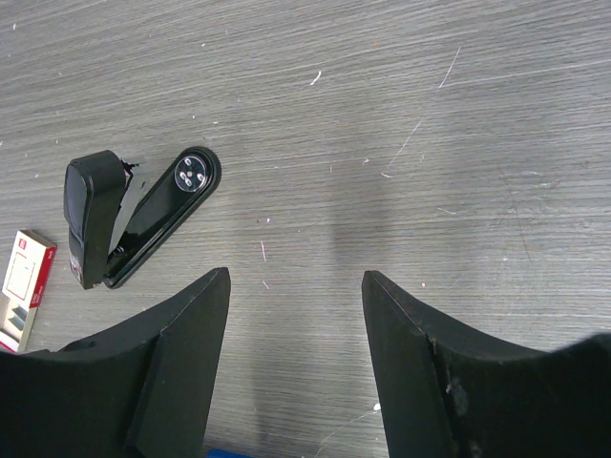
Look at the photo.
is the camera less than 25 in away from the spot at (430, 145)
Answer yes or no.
yes
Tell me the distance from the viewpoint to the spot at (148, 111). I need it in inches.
around 12.7 in
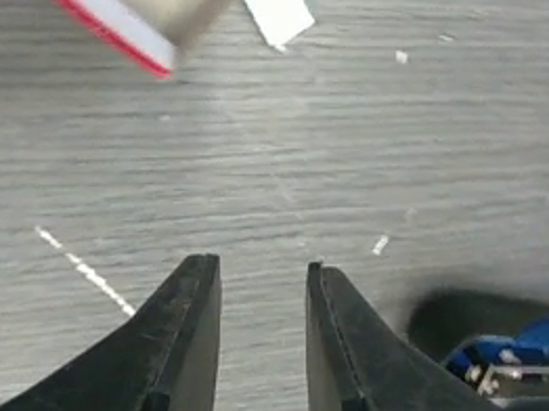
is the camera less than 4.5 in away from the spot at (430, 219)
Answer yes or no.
no
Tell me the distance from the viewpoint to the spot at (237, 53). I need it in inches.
around 7.7 in
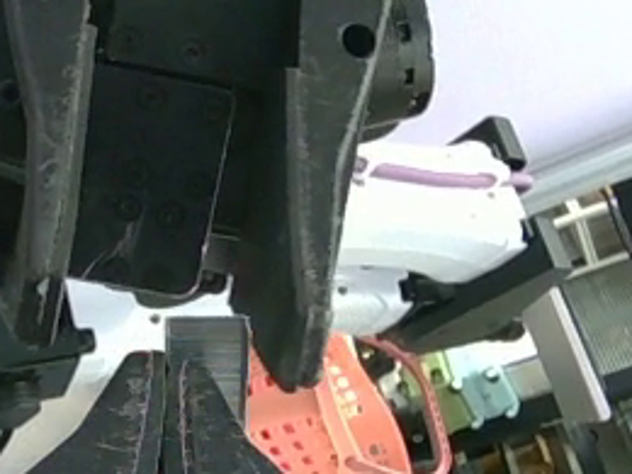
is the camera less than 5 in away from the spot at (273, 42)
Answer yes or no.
no
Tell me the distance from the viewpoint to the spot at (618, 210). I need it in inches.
around 40.0 in
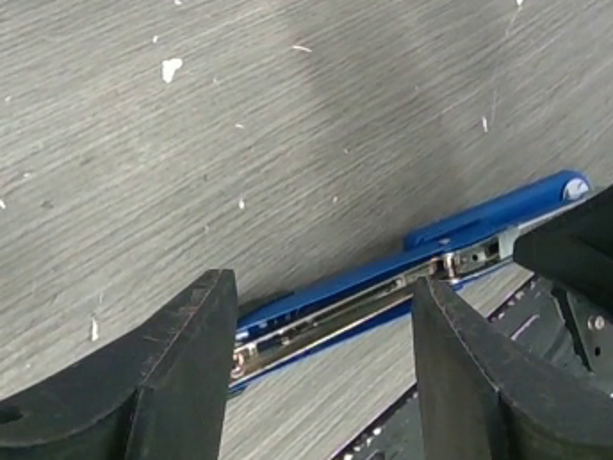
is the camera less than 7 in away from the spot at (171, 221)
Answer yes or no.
no
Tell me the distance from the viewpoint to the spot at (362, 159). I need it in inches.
around 13.2 in
